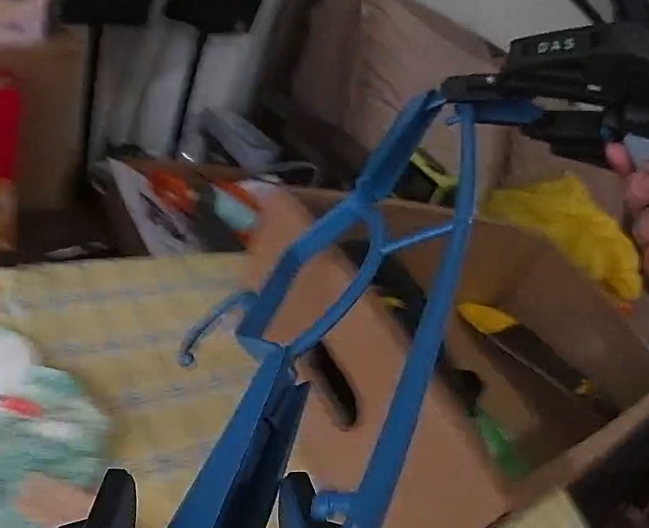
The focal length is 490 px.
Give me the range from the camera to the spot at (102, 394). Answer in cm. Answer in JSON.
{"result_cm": 26.8}
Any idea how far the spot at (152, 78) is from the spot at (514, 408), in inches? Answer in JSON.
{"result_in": 38.2}
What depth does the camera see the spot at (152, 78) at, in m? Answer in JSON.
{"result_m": 1.016}
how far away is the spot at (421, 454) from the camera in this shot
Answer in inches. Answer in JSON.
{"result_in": 8.9}
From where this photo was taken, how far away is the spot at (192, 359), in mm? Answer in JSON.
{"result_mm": 319}
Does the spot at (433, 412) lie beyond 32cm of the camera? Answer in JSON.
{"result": false}
